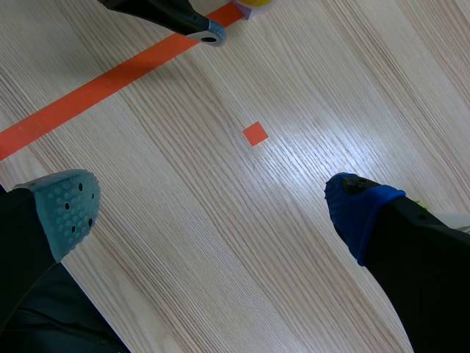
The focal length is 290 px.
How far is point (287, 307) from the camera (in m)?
0.28
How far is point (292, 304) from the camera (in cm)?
28.5
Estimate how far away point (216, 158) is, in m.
0.28
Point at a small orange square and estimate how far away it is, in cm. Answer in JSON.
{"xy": [255, 134], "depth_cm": 29.3}
